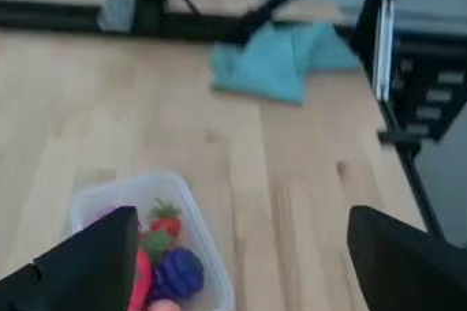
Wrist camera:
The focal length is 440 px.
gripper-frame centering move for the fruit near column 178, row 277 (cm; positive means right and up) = (-3.8, -19.5)
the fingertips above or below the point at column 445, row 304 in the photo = above
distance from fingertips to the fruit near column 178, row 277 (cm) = 31.9
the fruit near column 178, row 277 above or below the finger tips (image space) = below
